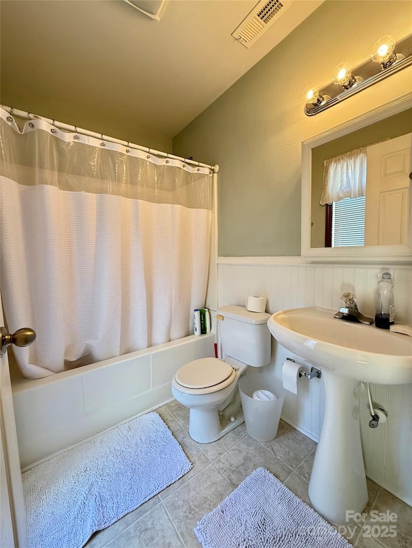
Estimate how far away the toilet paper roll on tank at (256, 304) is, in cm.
143.2
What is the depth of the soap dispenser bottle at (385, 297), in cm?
90.8
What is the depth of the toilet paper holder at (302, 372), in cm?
117.5
